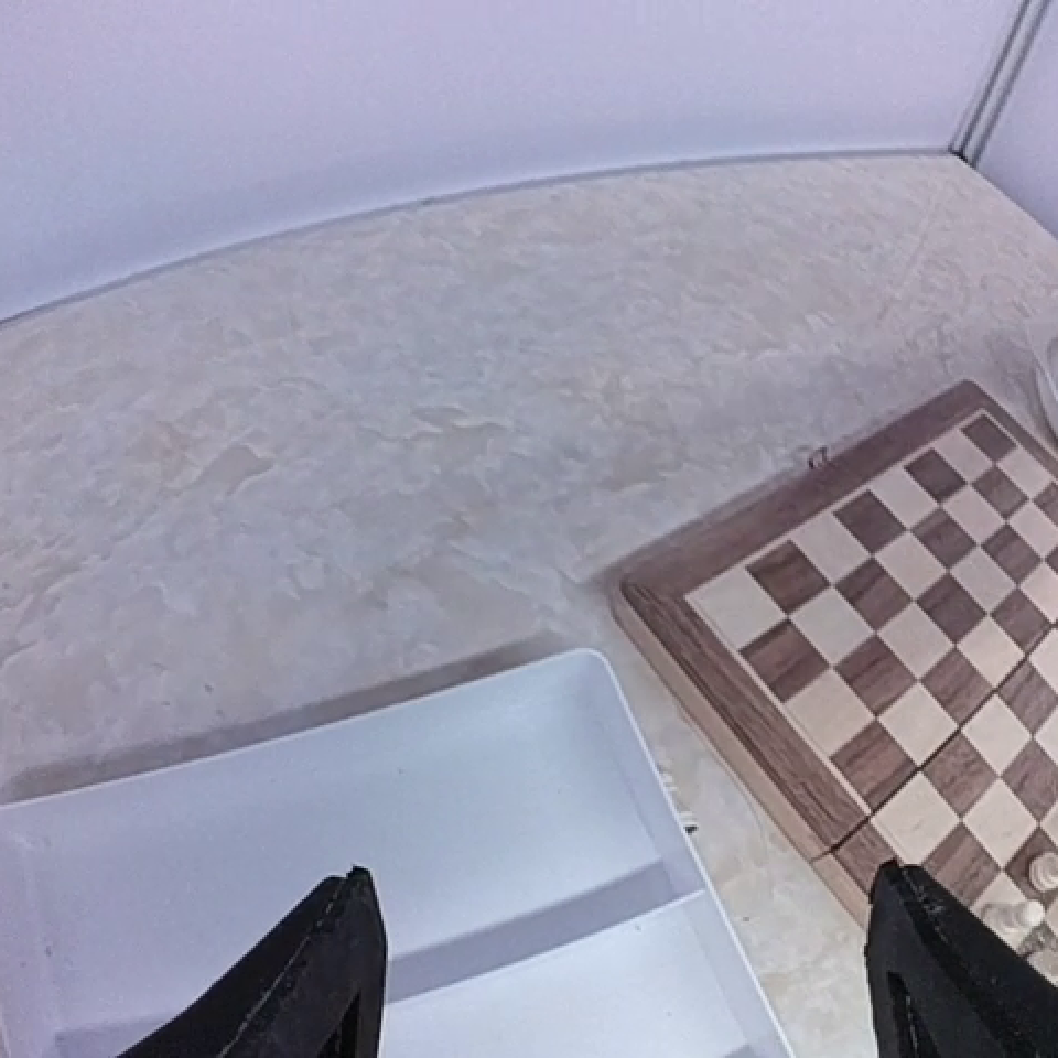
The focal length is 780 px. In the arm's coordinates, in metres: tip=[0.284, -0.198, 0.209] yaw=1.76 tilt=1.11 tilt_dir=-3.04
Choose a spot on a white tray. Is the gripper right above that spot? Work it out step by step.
White tray: pixel (558, 926)
Where the gripper would land: (532, 991)
Gap right in the image ~ 0.010 m
Gap up in the image ~ 0.026 m
Image right, in the arm's axes = (cos(yaw), sin(yaw)) = (cos(1.76), sin(1.76)) = (-0.188, 0.982)
Image up, in the arm's axes = (-sin(yaw), cos(yaw)) = (-0.982, -0.188)
Move = gap right * image right + gap up * image up = 0.010 * (-0.188, 0.982) + 0.026 * (-0.982, -0.188) = (-0.027, 0.005) m
Goal = tip + move = (0.284, -0.198) + (-0.027, 0.005) = (0.257, -0.193) m
Distance to move = sqrt((-0.027)**2 + 0.005**2) = 0.027 m
Lined up (within 0.02 m)? 0.027 >= 0.02, so no
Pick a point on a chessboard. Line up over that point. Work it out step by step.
Chessboard: pixel (915, 638)
Where the gripper would land: (532, 991)
Gap right in the image ~ 0.168 m
Gap up in the image ~ 0.146 m
Image right, in the arm's axes = (cos(yaw), sin(yaw)) = (cos(1.76), sin(1.76)) = (-0.188, 0.982)
Image up, in the arm's axes = (-sin(yaw), cos(yaw)) = (-0.982, -0.188)
Move = gap right * image right + gap up * image up = 0.168 * (-0.188, 0.982) + 0.146 * (-0.982, -0.188) = (-0.175, 0.138) m
Goal = tip + move = (0.284, -0.198) + (-0.175, 0.138) = (0.109, -0.060) m
Distance to move = sqrt((-0.175)**2 + 0.138**2) = 0.223 m
Lined up before moving (within 0.02 m)? 0.223 >= 0.02, so no
